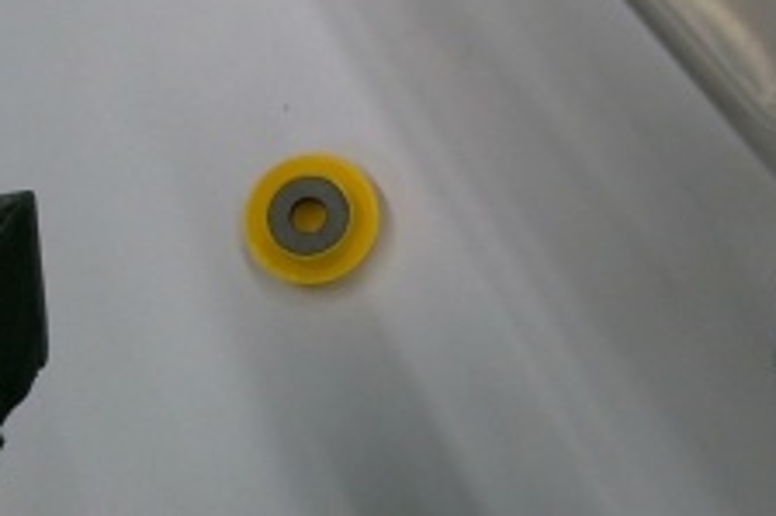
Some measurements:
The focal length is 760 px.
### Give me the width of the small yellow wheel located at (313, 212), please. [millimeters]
29 mm wide.

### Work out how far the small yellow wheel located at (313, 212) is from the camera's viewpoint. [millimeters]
Around 168 mm.

